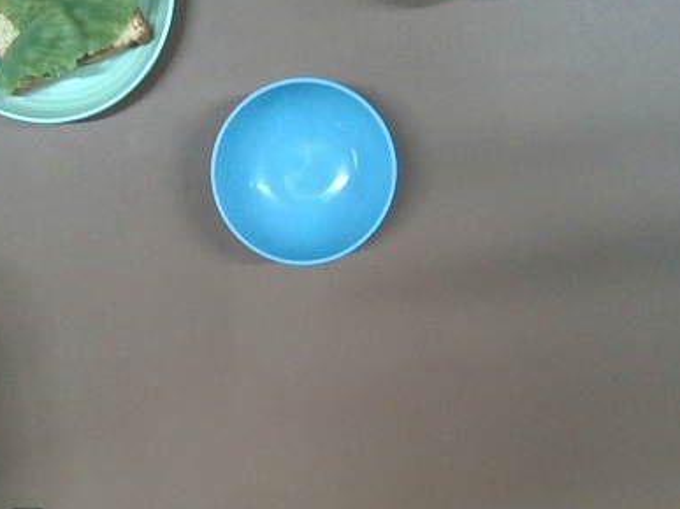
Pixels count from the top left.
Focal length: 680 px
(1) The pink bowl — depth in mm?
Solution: pink bowl not found
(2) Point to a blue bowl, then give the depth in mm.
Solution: (x=304, y=171), 546 millimeters
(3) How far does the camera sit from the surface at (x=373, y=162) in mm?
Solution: 522 millimeters
